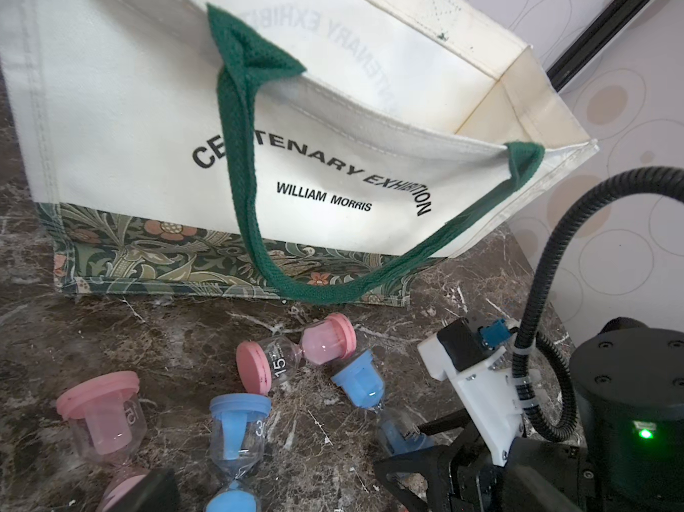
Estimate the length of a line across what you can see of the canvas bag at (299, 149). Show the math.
Real size ~ 34.2 cm
Edges: (21, 149), (595, 149)
Apparent size = 595 - 21 = 574 px
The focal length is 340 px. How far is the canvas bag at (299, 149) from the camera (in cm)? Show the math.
Distance = focal length * real size / apparent size = 340 * 34.2 / 574 = 20.3 cm
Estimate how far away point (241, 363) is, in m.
0.273
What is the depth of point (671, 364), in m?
0.151
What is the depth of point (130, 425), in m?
0.232
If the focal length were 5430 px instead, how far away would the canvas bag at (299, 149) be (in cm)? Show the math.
Distance = focal length * real size / apparent size = 5430 * 34.2 / 574 = 323.5 cm
